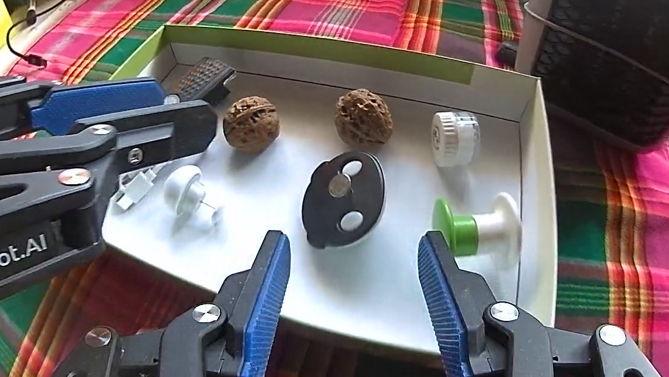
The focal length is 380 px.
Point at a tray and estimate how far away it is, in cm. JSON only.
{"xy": [361, 291], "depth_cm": 14.8}
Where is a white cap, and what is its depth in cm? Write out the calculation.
Pixel: (453, 129)
Edge pixels: (455, 112), (455, 166)
Apparent size = 166 - 112 = 54 px
Actual size ≈ 2.6 cm
Distance from the camera = focal length × actual size / apparent size = 380 × 2.6 / 54 = 18.3 cm
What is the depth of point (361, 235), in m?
0.144
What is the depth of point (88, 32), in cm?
30.0
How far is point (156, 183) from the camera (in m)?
0.182
